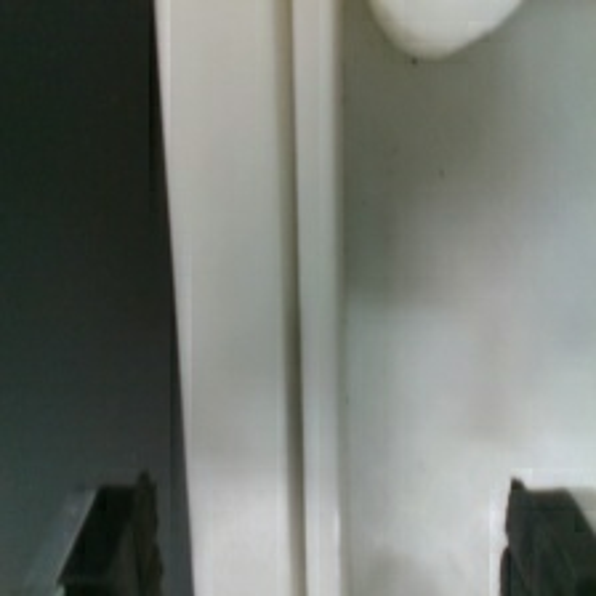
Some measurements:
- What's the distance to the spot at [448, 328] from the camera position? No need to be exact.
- 10 centimetres
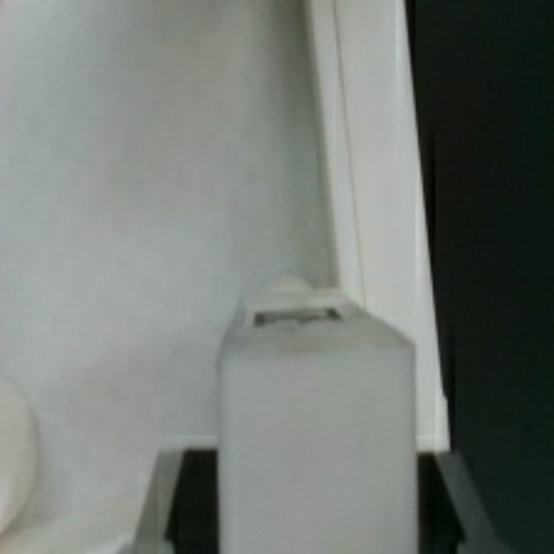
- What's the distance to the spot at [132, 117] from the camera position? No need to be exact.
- 14 centimetres
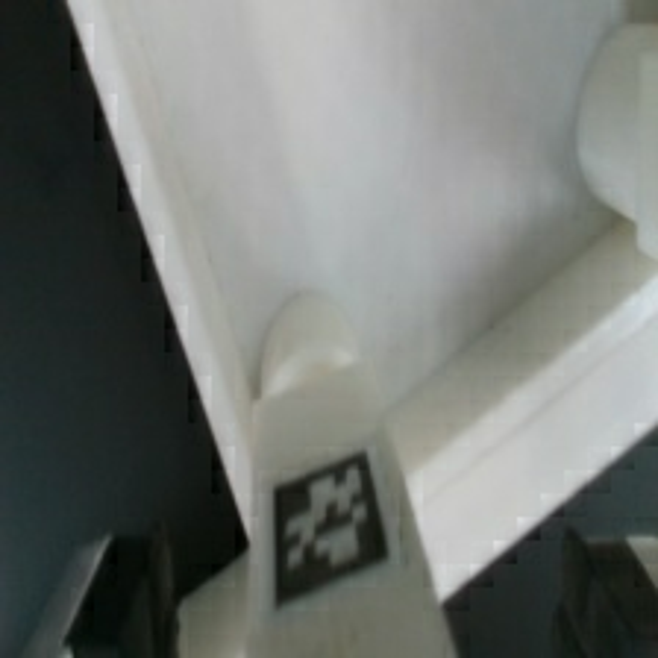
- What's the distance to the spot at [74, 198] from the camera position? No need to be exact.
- 14 centimetres
